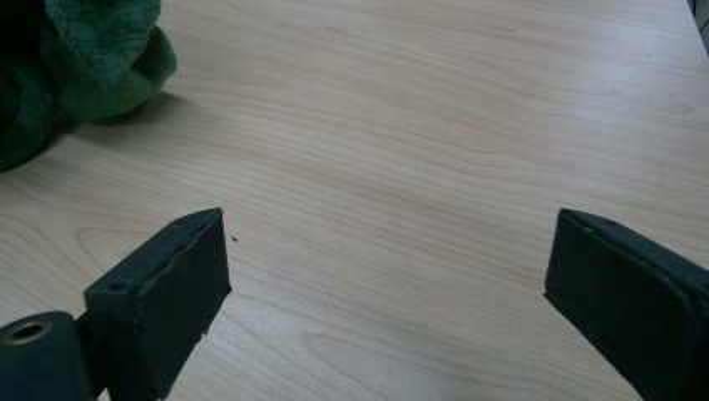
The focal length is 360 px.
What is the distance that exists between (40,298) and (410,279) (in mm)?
148

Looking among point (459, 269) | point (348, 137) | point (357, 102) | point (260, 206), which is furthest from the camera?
point (357, 102)

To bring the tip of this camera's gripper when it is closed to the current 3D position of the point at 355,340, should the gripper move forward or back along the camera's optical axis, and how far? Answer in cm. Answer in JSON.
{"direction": "forward", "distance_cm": 2.2}

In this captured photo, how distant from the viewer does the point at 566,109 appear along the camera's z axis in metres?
0.222

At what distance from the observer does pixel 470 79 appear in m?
0.243

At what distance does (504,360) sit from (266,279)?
0.312ft

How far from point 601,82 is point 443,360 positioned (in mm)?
221

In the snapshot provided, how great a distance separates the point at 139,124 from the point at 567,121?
0.252m

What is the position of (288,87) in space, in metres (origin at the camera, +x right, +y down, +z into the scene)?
(-0.042, -0.073, 0.235)

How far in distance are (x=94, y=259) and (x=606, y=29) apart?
1.241 feet

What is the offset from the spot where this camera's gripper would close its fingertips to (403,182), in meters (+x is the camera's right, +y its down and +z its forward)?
(0.016, -0.015, 0.071)

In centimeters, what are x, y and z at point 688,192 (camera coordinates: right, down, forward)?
(16.7, -0.4, 18.0)

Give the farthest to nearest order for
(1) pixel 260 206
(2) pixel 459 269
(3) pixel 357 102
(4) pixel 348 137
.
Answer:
(3) pixel 357 102 → (4) pixel 348 137 → (1) pixel 260 206 → (2) pixel 459 269

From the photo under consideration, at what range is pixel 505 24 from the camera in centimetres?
29.4

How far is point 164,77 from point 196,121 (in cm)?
2.8

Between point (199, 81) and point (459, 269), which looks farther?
point (199, 81)

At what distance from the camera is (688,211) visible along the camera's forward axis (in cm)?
17.3

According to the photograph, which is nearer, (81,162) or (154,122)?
(81,162)

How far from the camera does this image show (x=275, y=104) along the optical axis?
0.224 metres

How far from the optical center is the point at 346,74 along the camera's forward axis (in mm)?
246

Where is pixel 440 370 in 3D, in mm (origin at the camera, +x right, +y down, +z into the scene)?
(31, 60, 128)

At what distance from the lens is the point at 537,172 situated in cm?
18.8

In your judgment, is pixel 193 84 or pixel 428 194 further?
pixel 193 84

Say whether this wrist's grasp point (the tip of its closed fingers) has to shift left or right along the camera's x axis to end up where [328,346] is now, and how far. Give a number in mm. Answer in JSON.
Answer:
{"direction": "left", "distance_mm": 18}

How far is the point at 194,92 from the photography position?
0.231 m

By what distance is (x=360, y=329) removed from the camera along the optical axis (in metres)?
0.136

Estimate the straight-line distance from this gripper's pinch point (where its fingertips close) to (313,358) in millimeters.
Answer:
58
